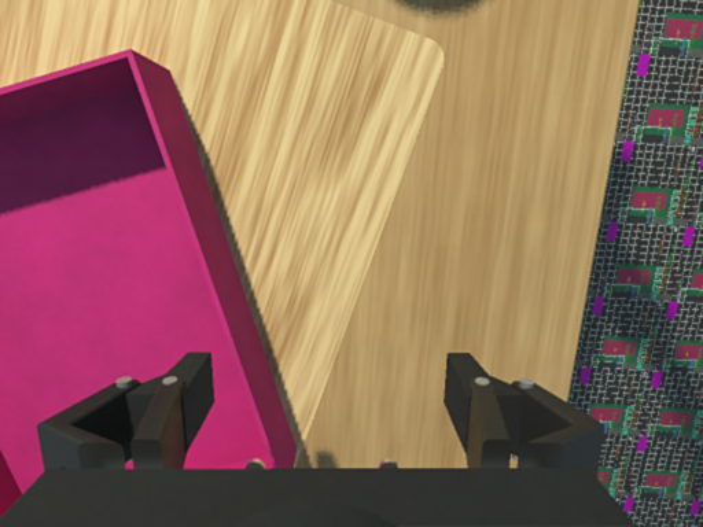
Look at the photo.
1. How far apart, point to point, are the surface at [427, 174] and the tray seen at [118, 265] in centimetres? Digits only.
18.6
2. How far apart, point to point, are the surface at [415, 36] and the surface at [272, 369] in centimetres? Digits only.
20.9
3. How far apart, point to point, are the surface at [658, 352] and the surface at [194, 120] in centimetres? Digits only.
141.1
